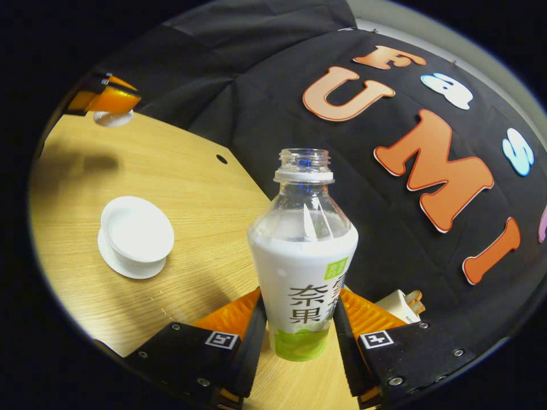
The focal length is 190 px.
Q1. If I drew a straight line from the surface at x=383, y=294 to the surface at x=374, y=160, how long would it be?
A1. About 20.5 in, straight-line.

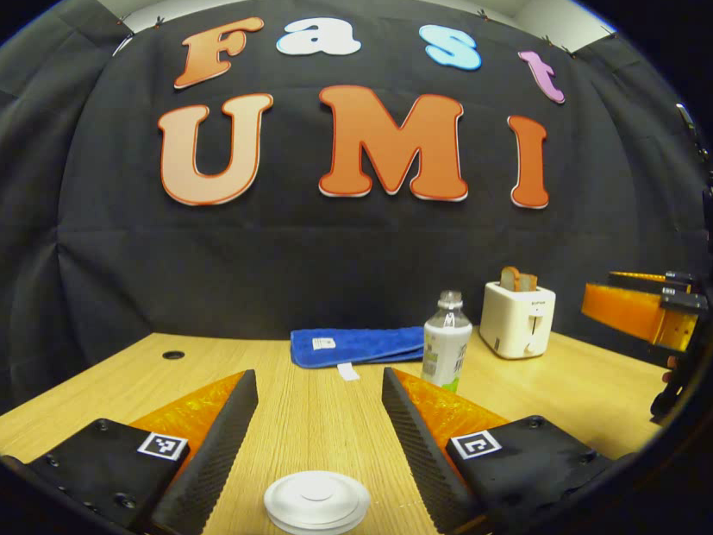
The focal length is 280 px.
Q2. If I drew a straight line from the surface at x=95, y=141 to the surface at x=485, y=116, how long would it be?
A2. About 45.3 in, straight-line.

